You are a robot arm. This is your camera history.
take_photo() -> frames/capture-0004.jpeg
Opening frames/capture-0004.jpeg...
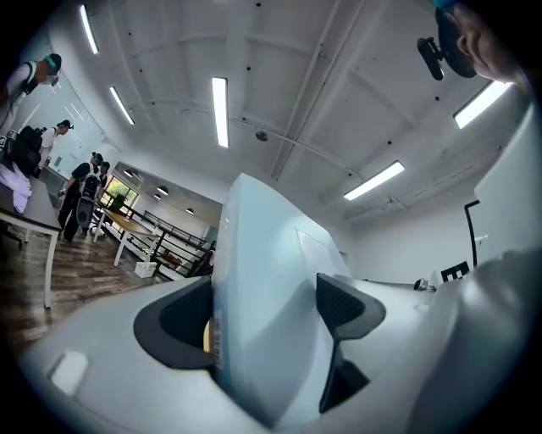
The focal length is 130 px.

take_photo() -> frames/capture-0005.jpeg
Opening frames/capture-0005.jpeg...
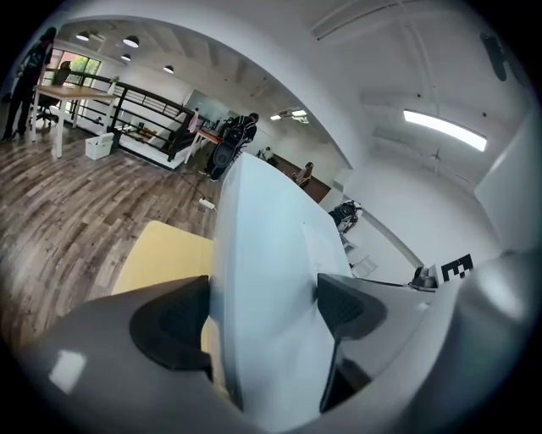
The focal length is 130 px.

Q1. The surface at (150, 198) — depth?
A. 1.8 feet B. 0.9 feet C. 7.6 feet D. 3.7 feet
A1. D

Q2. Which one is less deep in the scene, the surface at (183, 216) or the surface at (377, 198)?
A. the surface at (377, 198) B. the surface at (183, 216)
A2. B

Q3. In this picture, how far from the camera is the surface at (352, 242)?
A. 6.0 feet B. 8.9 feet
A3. B

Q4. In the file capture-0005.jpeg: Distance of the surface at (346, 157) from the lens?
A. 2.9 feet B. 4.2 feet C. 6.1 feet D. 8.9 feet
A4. D

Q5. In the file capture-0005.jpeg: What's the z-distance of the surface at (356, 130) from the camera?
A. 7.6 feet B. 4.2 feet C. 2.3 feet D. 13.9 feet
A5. A

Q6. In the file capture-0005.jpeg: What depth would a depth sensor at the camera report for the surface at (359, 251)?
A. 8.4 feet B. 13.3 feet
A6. A

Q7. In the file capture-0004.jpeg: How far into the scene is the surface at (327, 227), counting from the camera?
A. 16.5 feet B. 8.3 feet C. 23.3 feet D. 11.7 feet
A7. D

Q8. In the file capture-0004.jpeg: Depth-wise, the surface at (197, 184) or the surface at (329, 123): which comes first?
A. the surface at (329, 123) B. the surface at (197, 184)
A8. A

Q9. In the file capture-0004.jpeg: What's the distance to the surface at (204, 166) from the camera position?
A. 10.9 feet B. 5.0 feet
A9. A

